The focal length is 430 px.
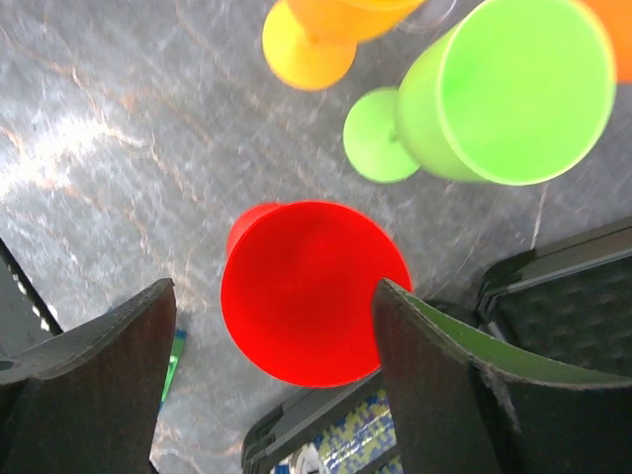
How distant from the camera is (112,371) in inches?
3.44

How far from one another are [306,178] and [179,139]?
103mm

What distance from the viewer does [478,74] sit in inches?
10.32

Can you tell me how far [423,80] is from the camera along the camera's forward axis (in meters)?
0.20

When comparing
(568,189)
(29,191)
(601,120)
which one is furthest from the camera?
(568,189)

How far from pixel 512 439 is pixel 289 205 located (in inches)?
5.09

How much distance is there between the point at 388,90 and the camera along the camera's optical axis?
1.143 ft

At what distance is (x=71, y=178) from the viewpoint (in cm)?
30.7

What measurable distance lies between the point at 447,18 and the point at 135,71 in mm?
251

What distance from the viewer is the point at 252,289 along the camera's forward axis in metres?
0.20

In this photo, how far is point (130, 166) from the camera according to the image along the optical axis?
0.32m

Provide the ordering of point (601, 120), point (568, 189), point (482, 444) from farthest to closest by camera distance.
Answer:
point (568, 189) → point (601, 120) → point (482, 444)

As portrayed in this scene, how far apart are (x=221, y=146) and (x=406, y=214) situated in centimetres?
16.2

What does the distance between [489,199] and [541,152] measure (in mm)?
160

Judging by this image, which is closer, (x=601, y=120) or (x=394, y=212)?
(x=601, y=120)

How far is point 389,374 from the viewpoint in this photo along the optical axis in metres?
0.13

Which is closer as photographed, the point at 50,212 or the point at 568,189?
the point at 50,212

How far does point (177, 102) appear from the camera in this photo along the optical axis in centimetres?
31.8

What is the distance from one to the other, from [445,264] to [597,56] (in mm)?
204

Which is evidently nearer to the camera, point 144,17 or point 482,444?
point 482,444

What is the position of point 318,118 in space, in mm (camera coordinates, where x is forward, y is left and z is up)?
(341, -2, 94)

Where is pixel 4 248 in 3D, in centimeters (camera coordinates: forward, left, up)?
(30.4, 23.7, -0.9)

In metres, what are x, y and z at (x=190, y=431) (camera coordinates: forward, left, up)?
(0.344, 0.104, -0.161)
